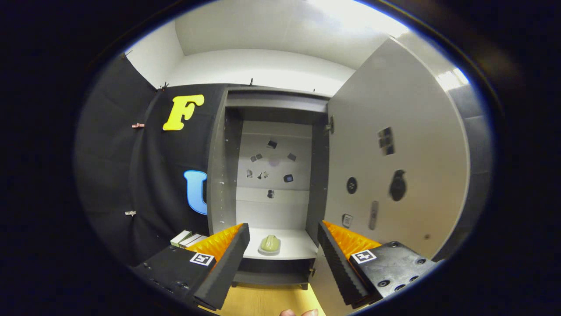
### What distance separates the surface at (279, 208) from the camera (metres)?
Roughly 0.646 metres from the viewpoint.

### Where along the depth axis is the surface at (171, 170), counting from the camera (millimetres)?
I'd say 645 millimetres.

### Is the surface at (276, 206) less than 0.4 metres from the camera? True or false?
false

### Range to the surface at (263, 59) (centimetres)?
82.7 centimetres from the camera.

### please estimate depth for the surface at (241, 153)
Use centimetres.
The depth is 65.8 centimetres.

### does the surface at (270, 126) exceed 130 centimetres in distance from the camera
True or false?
false

